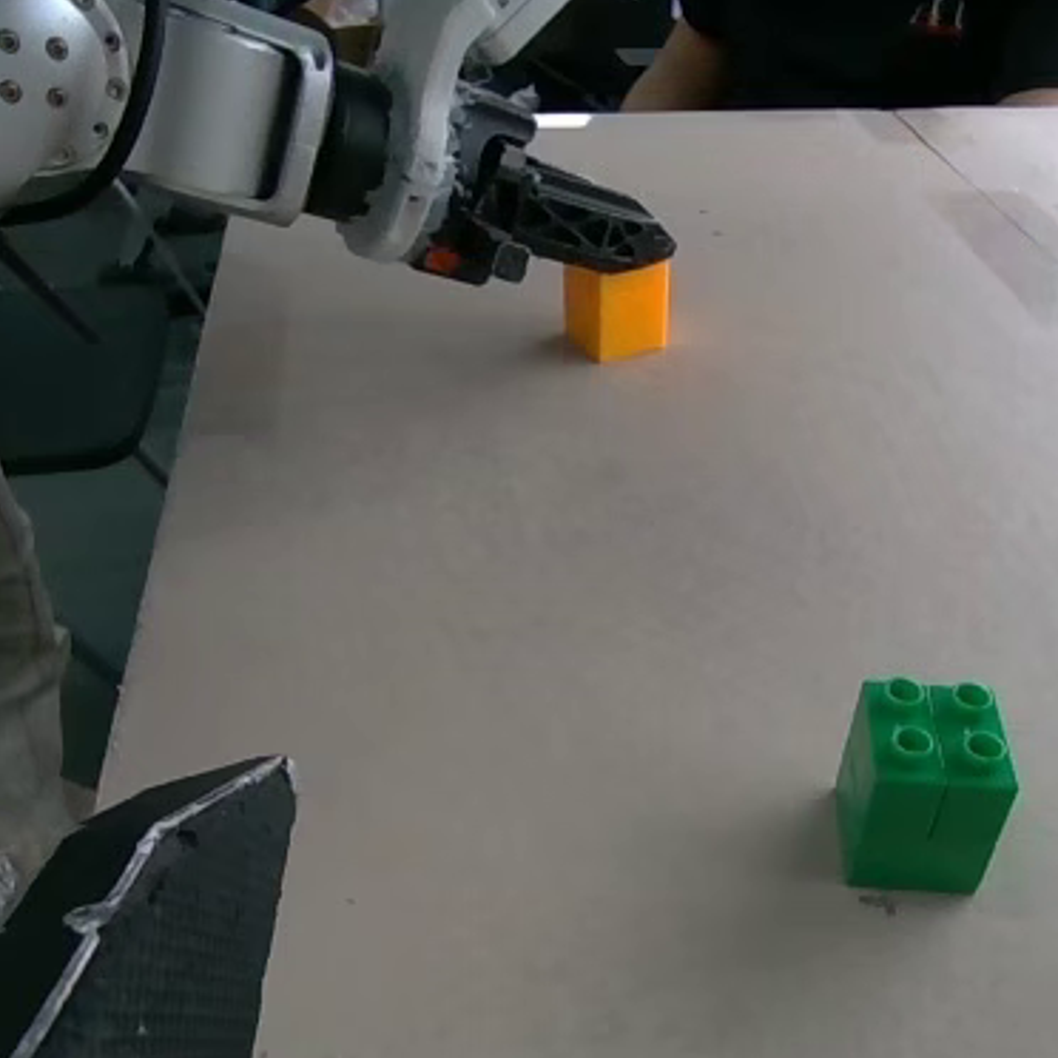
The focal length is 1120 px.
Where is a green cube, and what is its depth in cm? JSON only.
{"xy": [928, 783], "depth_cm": 22.8}
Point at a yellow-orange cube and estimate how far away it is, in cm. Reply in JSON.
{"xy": [618, 314], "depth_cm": 42.2}
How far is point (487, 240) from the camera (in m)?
0.385
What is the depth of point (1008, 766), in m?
0.231
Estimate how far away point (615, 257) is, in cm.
40.0
